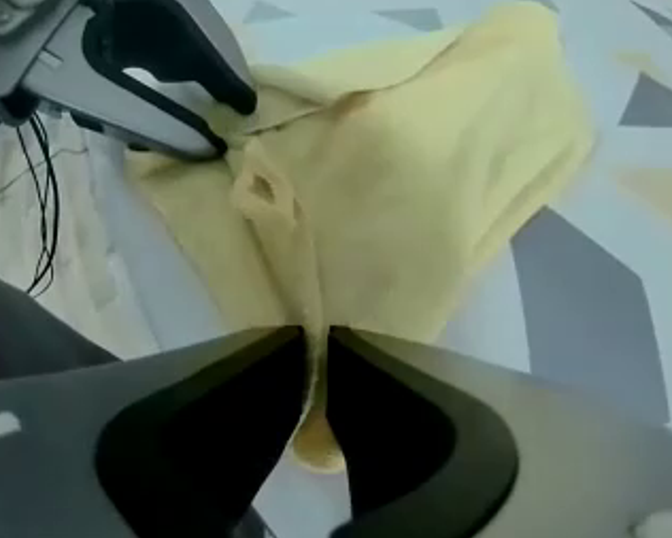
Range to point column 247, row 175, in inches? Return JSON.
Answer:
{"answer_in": 5.7}
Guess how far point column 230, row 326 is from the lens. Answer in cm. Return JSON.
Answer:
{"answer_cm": 14.1}
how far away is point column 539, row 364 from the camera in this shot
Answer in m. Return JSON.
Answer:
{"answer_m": 0.111}
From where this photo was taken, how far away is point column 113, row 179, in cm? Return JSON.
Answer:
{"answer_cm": 16.9}
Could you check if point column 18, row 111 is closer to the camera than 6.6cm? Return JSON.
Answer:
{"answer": false}
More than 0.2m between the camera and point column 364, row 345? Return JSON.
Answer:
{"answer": false}
